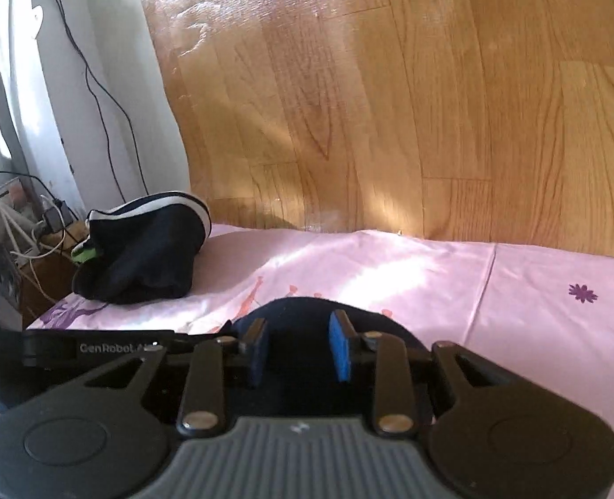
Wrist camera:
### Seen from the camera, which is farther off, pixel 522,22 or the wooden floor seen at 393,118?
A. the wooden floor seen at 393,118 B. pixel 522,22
A. the wooden floor seen at 393,118

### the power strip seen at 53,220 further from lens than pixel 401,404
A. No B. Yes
B. Yes

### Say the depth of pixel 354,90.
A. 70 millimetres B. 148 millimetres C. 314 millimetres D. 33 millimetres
C. 314 millimetres

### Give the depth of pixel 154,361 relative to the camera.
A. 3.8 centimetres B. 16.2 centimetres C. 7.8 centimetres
C. 7.8 centimetres

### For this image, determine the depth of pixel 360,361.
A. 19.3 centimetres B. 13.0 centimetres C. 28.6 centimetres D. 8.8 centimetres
D. 8.8 centimetres

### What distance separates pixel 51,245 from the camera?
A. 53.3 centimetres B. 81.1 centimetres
A. 53.3 centimetres

